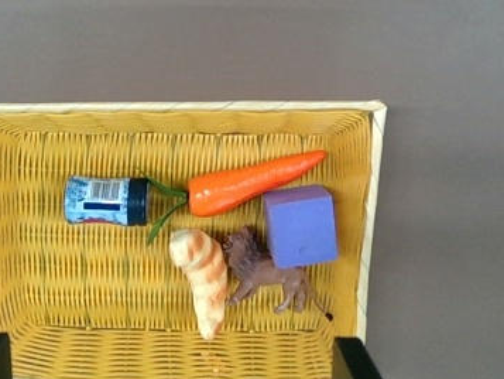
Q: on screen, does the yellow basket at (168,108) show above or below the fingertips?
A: Above
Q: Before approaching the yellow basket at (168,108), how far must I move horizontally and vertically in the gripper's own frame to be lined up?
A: Left by 24 millimeters, up by 60 millimeters
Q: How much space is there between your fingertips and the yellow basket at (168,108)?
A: About 305 millimeters
